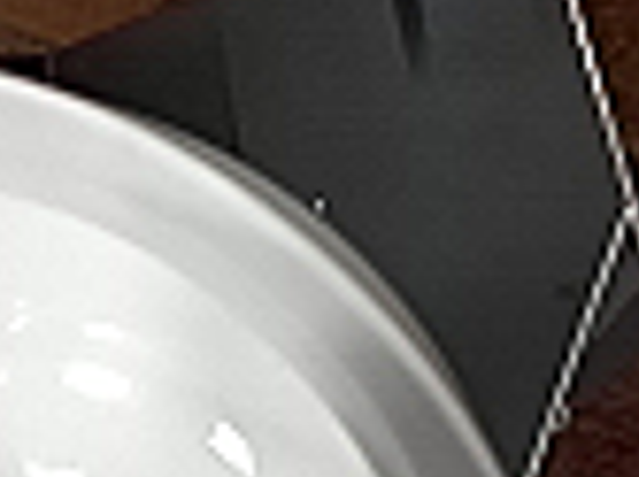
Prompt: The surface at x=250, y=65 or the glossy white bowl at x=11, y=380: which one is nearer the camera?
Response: The glossy white bowl at x=11, y=380

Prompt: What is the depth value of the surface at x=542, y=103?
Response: 40.2 cm

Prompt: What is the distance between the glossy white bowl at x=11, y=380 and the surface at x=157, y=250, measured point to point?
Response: 5.4 cm

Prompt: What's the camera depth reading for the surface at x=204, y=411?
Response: 14.1 cm

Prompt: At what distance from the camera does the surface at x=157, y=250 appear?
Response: 12.1 cm

